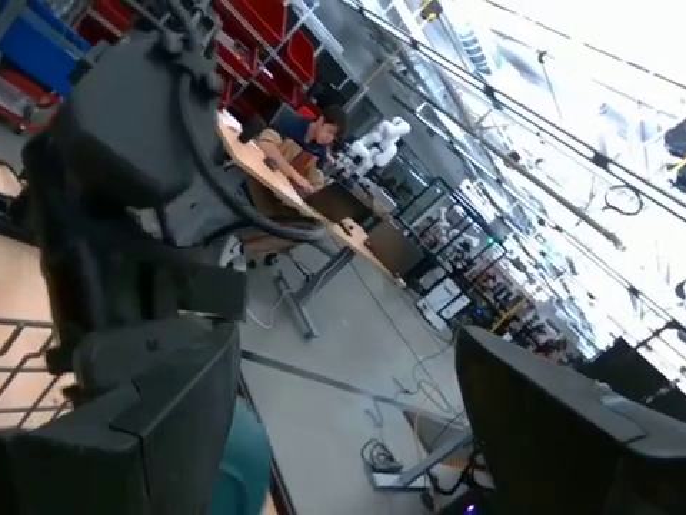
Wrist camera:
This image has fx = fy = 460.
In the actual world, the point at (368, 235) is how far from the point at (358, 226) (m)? Estimated: 0.099 metres.
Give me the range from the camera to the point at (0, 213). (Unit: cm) It's about 62.3 centimetres away.
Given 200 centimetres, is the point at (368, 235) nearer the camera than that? No
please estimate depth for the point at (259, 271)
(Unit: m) It's about 3.530 metres away.
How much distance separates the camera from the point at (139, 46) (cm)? Estimated at 19.5 centimetres.
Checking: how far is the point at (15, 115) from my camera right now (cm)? About 217.6 centimetres.
